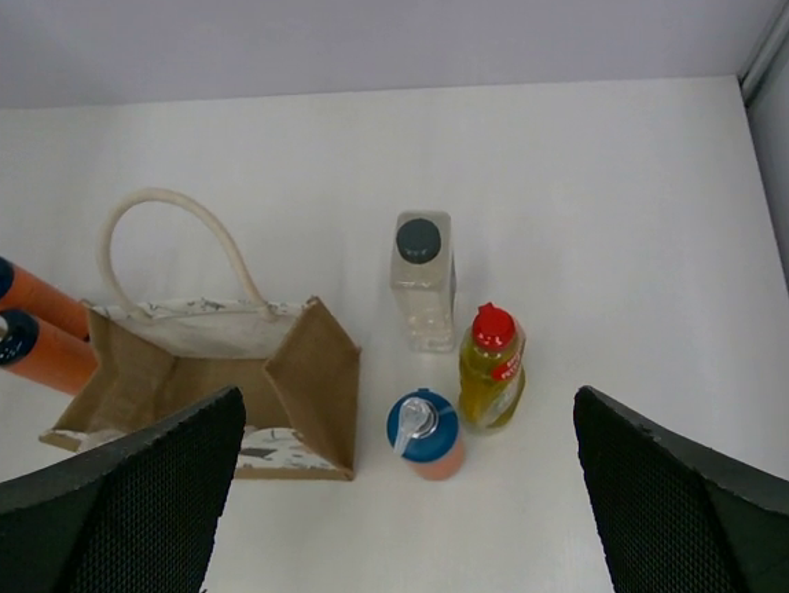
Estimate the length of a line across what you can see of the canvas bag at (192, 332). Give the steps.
Real size ≈ 25.1 cm
Opposite edges: (88, 315), (358, 359)
Size in the image = √((358 - 88)² + (359 - 315)²) = 274 px
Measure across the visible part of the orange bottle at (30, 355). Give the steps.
Real size ≈ 5.2 cm
Opposite edges: (23, 375), (44, 323)
Size in the image = √((44 - 23)² + (375 - 323)²) = 56 px
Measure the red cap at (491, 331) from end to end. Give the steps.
Real size ≈ 3.0 cm
Opposite edges: (483, 348), (503, 310)
Size in the image = √((503 - 483)² + (348 - 310)²) = 43 px
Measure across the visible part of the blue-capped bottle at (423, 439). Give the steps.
Real size ≈ 5.4 cm
Opposite edges: (404, 459), (454, 408)
Size in the image = √((454 - 404)² + (459 - 408)²) = 71 px
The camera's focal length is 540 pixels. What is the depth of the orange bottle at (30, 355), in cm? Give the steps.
Depth = focal length · real size / size in the image = 540 · 5.2 / 56 = 50.1 cm
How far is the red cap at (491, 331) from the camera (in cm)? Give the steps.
Depth = focal length · real size / size in the image = 540 · 3.0 / 43 = 37.7 cm
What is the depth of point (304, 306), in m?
0.441
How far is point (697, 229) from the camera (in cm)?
60.3
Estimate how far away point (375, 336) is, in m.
0.594
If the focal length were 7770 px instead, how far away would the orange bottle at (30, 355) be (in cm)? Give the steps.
Depth = focal length · real size / size in the image = 7770 · 5.2 / 56 = 721.5 cm
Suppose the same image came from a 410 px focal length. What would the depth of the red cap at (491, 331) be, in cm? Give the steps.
Depth = focal length · real size / size in the image = 410 · 3.0 / 43 = 28.6 cm
